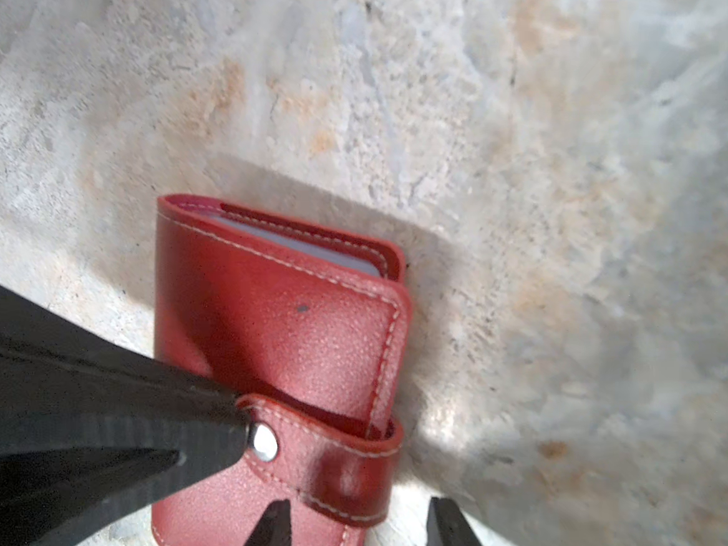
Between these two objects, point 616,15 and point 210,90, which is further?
point 210,90

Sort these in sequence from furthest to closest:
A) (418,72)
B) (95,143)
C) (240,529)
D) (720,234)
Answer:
(95,143) → (240,529) → (418,72) → (720,234)

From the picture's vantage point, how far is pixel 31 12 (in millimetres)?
161

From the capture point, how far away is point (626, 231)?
0.077 metres

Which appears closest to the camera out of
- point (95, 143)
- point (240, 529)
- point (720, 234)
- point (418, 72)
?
point (720, 234)

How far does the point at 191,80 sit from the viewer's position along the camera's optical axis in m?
0.125

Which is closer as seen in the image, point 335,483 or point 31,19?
point 335,483

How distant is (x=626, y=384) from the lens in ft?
0.265

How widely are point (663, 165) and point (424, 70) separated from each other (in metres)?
0.049

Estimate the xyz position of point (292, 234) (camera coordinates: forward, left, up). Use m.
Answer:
(0.111, 0.019, 0.009)

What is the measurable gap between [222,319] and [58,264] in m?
0.125

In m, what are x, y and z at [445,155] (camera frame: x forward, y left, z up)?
(0.092, -0.017, 0.023)

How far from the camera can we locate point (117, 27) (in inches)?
5.43

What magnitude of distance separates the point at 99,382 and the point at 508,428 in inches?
3.42

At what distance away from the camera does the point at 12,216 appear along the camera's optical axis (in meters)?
0.195

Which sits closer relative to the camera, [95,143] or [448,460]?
[448,460]

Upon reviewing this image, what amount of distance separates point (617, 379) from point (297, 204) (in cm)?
8.3

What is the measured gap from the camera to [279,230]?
0.369 ft

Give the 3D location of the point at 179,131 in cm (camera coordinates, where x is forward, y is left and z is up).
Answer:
(13.1, 5.7, 4.1)

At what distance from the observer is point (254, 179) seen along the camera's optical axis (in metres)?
0.119

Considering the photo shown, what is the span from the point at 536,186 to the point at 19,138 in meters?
0.210

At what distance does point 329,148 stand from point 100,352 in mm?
67

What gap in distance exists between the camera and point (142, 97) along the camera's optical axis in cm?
13.7
